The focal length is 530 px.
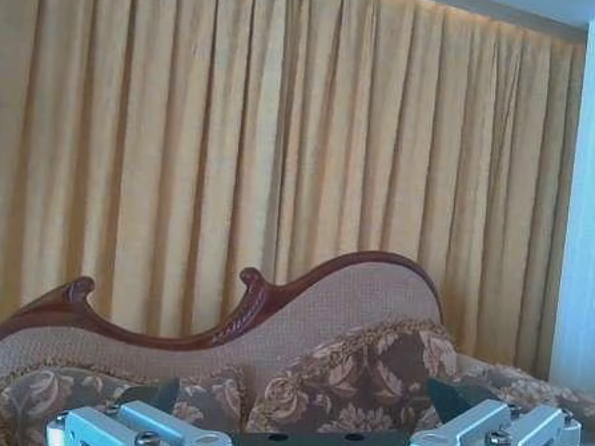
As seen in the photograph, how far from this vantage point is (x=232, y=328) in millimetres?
1799

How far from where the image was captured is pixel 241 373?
166.3 cm

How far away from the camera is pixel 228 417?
1530mm

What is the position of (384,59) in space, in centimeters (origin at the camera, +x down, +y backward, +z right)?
(-79.1, -263.4, 41.7)

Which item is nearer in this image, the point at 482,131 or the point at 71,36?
the point at 71,36

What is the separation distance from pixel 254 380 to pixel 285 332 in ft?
0.71

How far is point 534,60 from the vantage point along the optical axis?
295.2cm

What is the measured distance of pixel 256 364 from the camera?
68.04 inches

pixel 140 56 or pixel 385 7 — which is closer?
pixel 140 56

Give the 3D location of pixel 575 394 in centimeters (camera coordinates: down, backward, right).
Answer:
(47.7, -144.3, 77.2)

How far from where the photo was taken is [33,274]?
2.05 metres

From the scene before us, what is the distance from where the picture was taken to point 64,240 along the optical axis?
206.4cm

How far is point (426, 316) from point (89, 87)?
5.288 ft

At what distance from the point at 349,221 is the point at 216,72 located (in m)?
0.90

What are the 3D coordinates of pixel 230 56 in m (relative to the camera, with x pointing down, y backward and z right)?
(-0.714, -2.314, -0.290)

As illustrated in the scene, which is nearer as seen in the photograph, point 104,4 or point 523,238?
point 104,4

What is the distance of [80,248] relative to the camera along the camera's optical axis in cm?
211.0

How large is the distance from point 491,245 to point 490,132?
1.935 feet

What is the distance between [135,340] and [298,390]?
56.0 centimetres

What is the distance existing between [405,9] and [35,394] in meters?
2.35

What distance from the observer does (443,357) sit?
1731 millimetres
